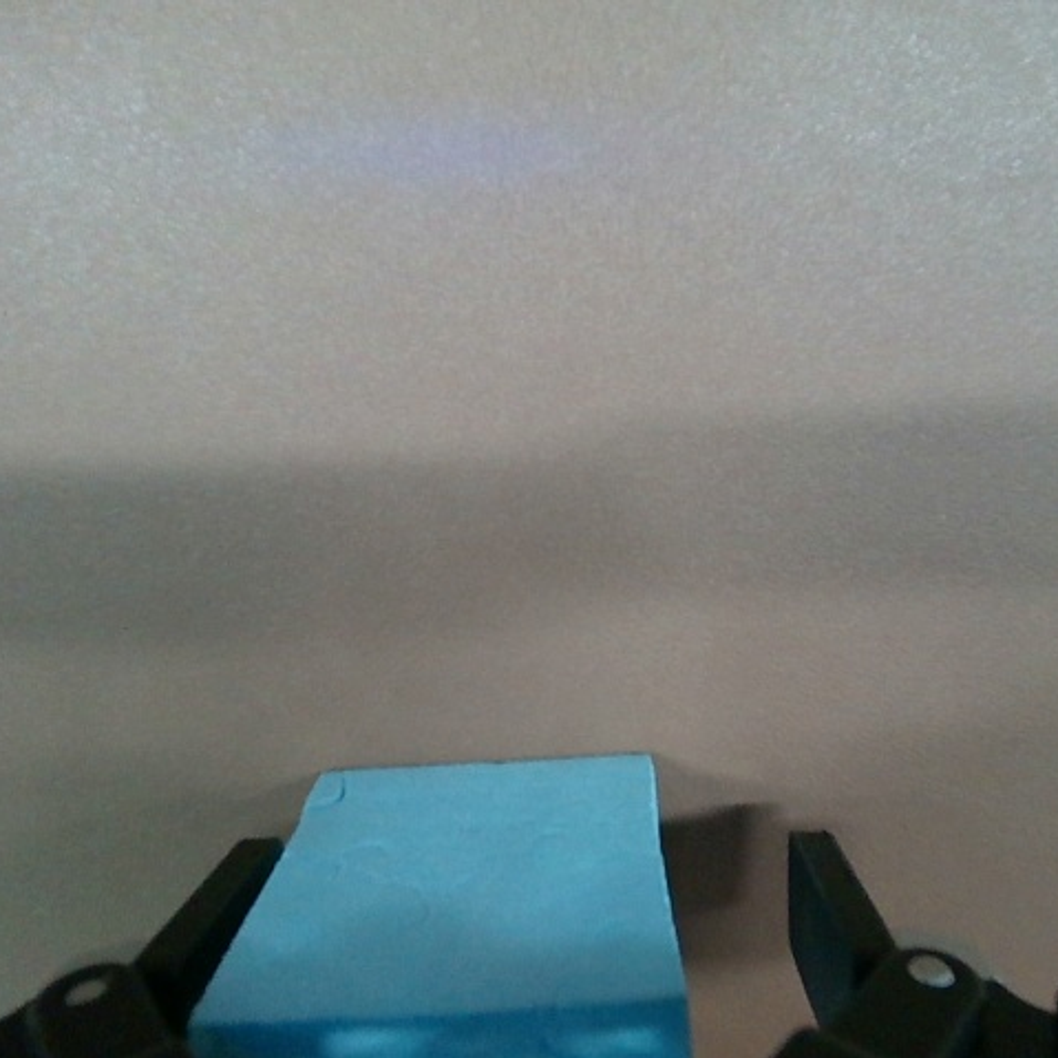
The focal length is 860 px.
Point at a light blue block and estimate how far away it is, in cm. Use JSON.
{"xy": [451, 911], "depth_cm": 11.8}
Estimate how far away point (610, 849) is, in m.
0.13
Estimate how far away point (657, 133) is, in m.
0.13
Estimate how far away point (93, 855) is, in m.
0.16
